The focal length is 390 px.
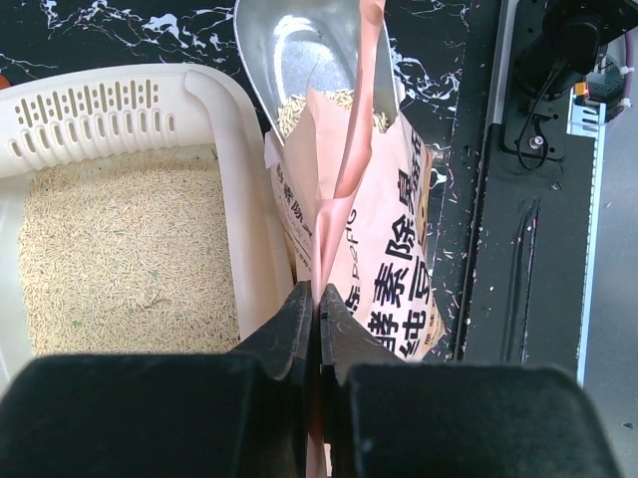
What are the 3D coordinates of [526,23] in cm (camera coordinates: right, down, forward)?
(24.1, -25.7, 44.9)

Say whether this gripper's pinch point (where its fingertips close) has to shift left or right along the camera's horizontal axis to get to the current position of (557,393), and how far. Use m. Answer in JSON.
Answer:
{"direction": "right", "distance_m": 0.022}

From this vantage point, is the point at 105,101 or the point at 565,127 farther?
the point at 565,127

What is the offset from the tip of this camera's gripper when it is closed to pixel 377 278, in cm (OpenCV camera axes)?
(3.0, -0.1, 4.6)

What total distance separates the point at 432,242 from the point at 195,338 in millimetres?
266

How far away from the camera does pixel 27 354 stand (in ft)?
1.21

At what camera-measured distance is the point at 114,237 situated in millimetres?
385

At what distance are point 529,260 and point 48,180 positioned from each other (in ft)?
1.69

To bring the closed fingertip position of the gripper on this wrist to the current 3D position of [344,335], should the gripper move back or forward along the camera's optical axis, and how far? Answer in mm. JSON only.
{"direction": "back", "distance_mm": 57}

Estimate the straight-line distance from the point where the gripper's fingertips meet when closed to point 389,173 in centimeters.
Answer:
8.3

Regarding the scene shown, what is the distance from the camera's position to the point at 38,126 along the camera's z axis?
328 mm

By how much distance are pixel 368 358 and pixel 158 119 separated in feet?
1.07

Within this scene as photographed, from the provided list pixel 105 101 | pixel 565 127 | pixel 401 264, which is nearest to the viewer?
pixel 401 264

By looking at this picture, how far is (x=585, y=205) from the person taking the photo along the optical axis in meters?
0.42

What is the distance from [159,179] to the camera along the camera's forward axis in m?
0.41

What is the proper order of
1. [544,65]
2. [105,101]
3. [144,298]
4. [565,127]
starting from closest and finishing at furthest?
[105,101] < [144,298] < [544,65] < [565,127]

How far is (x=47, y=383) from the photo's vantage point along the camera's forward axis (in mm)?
33

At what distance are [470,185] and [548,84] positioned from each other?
0.424ft

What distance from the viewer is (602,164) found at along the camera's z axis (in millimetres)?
433

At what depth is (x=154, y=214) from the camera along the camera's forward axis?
1.290 feet

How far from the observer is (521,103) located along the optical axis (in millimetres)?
434

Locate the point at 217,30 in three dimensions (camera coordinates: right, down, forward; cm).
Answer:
(-11.8, -24.5, 44.4)

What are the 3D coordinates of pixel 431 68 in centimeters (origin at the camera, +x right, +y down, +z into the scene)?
(12.8, -20.2, 44.8)

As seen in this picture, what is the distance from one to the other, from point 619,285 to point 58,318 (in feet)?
1.90

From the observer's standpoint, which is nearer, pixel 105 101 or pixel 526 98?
pixel 105 101

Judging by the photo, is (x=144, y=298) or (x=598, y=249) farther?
(x=598, y=249)

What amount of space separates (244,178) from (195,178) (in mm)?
134
